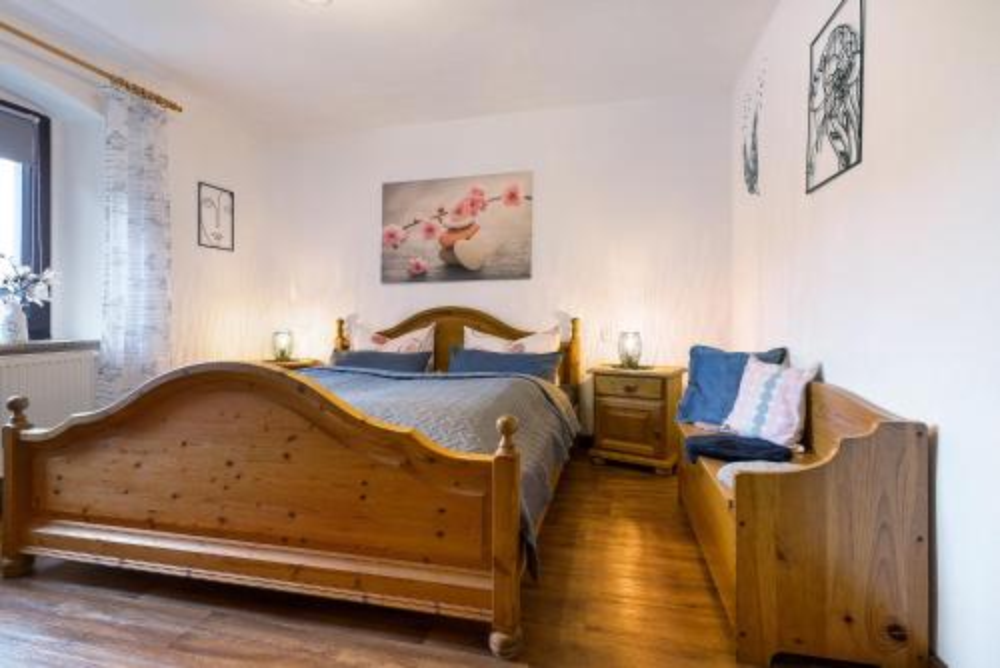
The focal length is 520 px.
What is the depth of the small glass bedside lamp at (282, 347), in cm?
400.8
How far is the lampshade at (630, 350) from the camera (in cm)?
338.9
